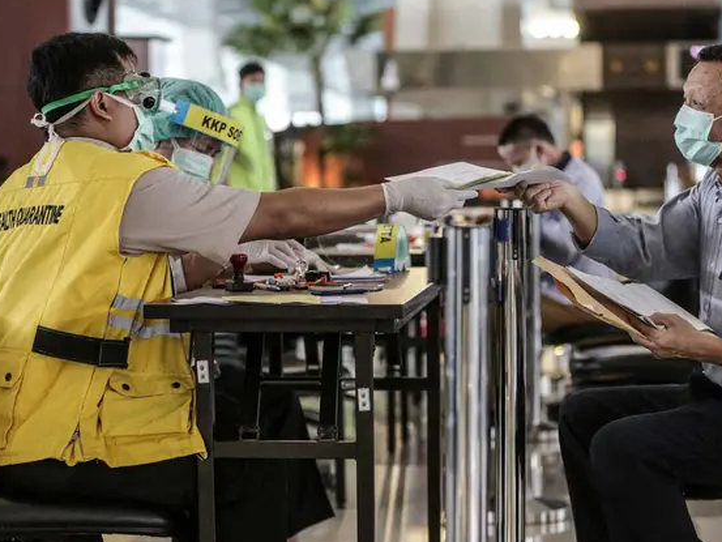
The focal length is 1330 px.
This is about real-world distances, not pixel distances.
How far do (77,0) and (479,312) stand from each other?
888 centimetres

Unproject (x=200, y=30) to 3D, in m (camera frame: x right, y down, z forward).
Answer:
(-2.39, -3.59, 19.95)

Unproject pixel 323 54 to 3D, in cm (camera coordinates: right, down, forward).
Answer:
(-44, -252, 1546)

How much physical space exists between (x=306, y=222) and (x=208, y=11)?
18244 millimetres

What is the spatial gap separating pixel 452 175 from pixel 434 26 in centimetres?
1235

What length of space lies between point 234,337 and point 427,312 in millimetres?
1252

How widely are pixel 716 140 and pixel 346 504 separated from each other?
2.15 meters

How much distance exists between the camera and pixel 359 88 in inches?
549

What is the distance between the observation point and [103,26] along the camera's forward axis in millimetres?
11199

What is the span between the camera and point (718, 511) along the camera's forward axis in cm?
430

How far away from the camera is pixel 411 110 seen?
1392cm

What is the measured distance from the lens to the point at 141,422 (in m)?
2.30

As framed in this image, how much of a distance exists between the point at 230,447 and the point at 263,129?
6.61m

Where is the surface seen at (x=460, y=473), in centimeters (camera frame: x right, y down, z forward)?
(19, 40, 259)

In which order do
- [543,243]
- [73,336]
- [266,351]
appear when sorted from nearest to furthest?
[73,336] → [543,243] → [266,351]

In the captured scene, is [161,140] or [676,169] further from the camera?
[676,169]

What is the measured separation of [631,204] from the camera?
1191 centimetres

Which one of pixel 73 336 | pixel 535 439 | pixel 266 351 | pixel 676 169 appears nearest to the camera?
pixel 73 336

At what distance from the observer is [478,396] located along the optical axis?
2569 millimetres

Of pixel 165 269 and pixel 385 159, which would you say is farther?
pixel 385 159

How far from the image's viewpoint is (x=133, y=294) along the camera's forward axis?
7.59 ft

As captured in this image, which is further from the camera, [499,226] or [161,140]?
[161,140]

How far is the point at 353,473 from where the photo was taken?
503 centimetres
